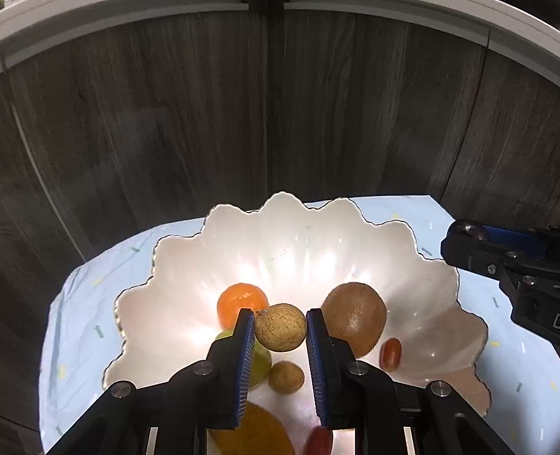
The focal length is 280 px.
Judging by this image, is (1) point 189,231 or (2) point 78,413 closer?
(2) point 78,413

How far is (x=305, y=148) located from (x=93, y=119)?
0.397m

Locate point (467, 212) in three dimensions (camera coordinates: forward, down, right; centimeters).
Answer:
(38.5, -3.0, 31.5)

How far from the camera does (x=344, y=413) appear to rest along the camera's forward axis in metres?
0.059

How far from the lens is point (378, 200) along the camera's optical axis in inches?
14.99

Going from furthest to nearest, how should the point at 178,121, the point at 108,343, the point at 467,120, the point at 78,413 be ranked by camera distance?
the point at 178,121 → the point at 467,120 → the point at 108,343 → the point at 78,413

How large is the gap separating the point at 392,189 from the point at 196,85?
37.9 centimetres

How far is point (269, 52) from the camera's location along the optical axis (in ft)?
1.501

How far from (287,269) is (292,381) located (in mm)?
116

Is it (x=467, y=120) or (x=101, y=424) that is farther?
(x=467, y=120)

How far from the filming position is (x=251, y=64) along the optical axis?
451mm

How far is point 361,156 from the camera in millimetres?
472

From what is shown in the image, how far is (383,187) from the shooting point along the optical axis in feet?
1.559

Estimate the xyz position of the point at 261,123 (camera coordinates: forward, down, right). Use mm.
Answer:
(559, -223, -40)

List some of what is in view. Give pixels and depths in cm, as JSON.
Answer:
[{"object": "scalloped bowl", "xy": [176, 256], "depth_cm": 22.1}, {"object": "tan longan", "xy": [280, 333], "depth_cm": 10.3}, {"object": "kiwi", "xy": [356, 317], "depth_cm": 19.0}]

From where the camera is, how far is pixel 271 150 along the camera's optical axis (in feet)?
1.990

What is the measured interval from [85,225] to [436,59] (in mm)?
561

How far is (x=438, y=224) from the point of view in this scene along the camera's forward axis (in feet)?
1.119
